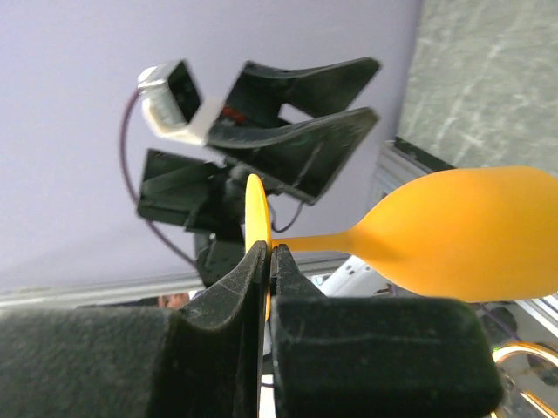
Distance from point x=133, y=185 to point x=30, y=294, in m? 0.317
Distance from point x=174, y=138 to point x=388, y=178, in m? 0.547
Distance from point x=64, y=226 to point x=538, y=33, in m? 0.805
